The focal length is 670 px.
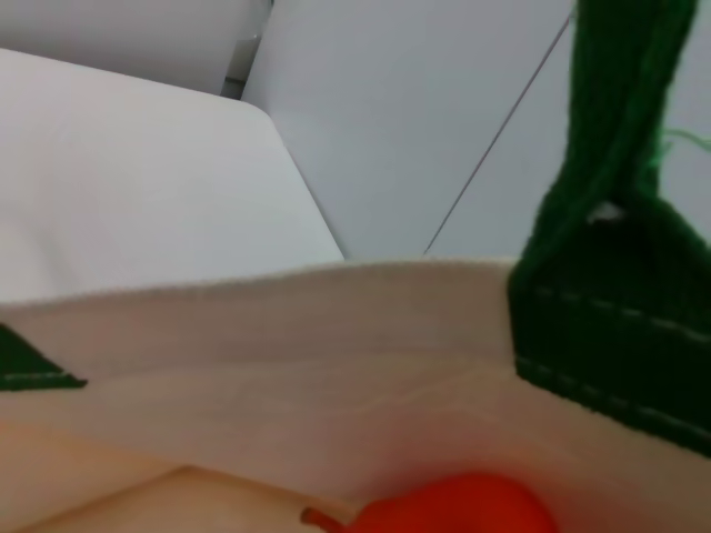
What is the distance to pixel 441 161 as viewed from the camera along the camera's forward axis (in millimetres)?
483

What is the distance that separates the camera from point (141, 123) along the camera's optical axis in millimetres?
588

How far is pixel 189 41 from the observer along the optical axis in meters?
0.697

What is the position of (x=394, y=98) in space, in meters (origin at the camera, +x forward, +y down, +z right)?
(0.533, -0.134, 0.025)

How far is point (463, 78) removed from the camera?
0.460m

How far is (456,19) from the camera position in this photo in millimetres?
467

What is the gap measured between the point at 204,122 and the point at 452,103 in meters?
0.273

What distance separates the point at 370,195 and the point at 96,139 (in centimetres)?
22.4

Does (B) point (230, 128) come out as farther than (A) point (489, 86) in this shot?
Yes

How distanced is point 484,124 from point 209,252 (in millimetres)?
215

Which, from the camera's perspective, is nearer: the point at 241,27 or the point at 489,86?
the point at 489,86

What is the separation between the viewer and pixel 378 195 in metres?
0.553

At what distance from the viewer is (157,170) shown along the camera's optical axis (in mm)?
545

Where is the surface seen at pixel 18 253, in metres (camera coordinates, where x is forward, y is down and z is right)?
(0.414, -0.009, -0.210)

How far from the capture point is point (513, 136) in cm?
42.1

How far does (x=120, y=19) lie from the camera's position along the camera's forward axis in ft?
2.132

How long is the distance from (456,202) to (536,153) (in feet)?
0.271

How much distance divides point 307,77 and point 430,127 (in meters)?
0.209

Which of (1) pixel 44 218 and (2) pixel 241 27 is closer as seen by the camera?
(1) pixel 44 218

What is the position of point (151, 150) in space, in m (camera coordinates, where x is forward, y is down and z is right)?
(0.564, -0.098, -0.176)

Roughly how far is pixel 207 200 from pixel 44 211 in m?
0.126
